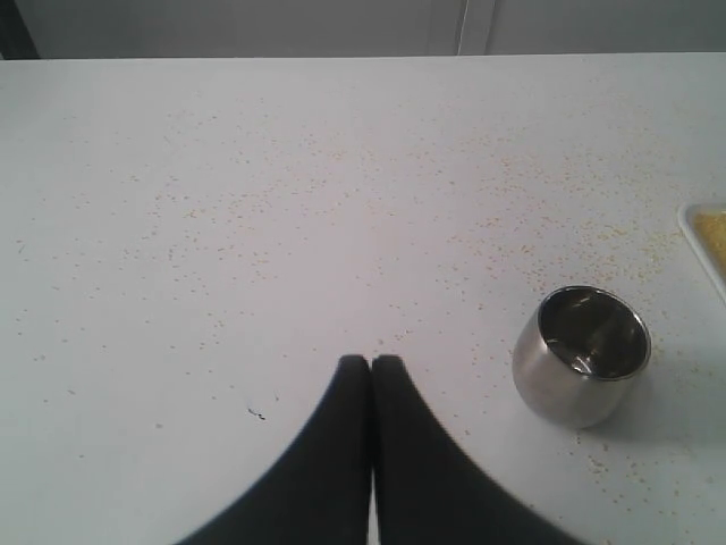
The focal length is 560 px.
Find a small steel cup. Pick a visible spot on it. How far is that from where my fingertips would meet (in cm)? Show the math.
Where the fingertips would meet: at (369, 396), depth ≈ 12.0 cm
Small steel cup: at (583, 346), depth ≈ 38.9 cm
Ahead = object depth - fingertip depth = 38.9 - 12.0 = 26.9 cm
Right of the fingertips ≈ 15.2 cm
Down from the fingertips ≈ 3.7 cm
Straight-line distance = √(ahead² + right² + down²) = √(26.9² + 15.2² + 3.7²) = 31.1 cm
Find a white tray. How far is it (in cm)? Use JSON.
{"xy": [686, 212], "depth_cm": 49.7}
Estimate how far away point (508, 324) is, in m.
0.426
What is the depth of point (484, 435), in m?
0.368
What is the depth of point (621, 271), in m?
0.461
